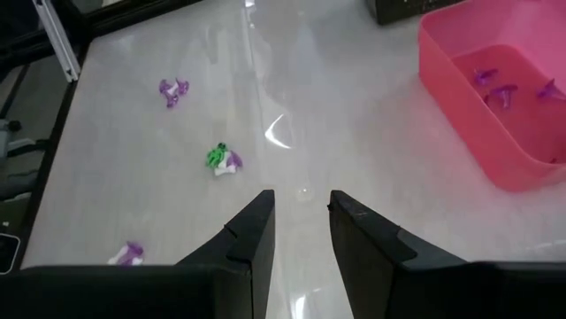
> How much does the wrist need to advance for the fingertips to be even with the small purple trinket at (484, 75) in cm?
21.8 centimeters
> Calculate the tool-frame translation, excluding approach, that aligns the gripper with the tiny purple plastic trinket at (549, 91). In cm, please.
25.1 centimeters to the right, 1.8 centimeters up
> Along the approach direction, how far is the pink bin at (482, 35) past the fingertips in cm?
24.4 centimeters
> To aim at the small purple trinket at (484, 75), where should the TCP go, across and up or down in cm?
20.4 centimeters to the right, 3.1 centimeters up
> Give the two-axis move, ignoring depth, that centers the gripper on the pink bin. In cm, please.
21.0 centimeters to the right, 7.2 centimeters up
